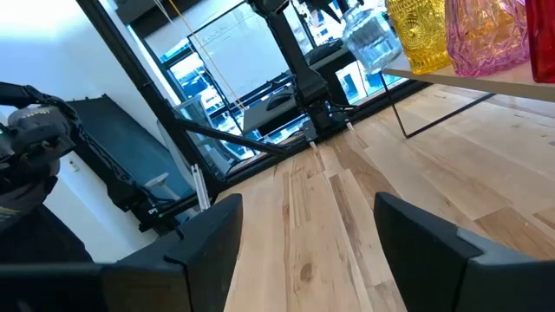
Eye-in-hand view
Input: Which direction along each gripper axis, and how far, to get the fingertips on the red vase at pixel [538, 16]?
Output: The fingertips will meet the red vase at pixel [538, 16] after a gripper-frame move of 14.1 cm to the right, 7.6 cm up and 8.9 cm forward.
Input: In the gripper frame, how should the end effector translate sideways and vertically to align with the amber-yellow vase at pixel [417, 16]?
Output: The gripper should go 13.8 cm to the right and 9.3 cm up.
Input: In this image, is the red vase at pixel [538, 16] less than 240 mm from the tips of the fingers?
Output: Yes.
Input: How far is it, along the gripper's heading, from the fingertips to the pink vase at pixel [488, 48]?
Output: 14.9 cm or so.
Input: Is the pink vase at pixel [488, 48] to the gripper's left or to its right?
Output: right
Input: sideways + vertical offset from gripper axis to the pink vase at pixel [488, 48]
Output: The alignment correction needed for the pink vase at pixel [488, 48] in the gripper frame is 15.7 cm to the right and 5.9 cm up.
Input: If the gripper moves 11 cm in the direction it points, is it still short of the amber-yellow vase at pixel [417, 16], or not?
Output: Yes.
